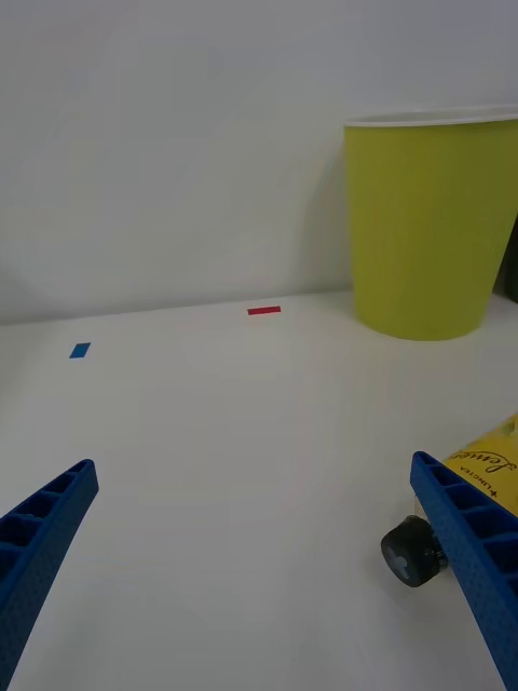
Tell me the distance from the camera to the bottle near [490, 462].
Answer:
24.9 cm
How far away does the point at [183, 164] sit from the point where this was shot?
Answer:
53.6 cm
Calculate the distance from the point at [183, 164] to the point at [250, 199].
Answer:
9.5 cm
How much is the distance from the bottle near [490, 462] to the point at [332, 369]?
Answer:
22.1 cm
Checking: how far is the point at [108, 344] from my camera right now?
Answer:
55.2 cm
